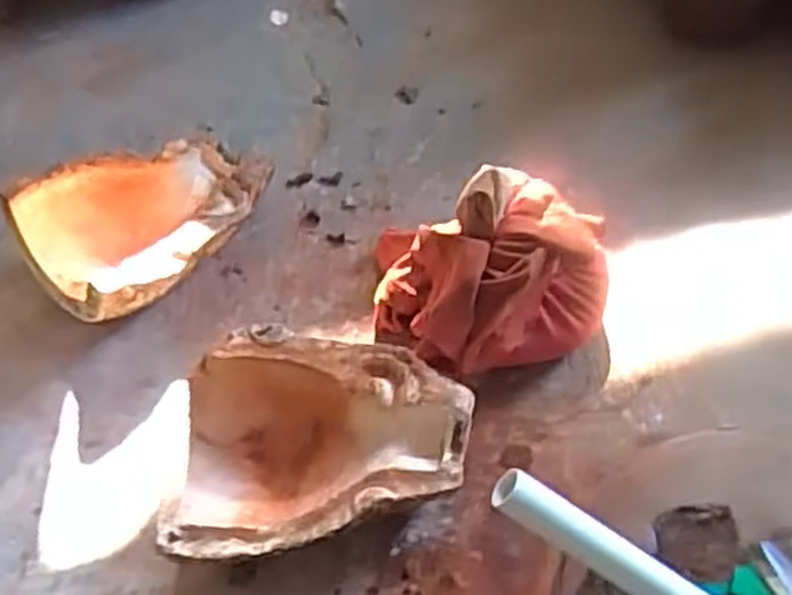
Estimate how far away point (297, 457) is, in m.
0.648
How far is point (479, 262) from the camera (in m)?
0.726
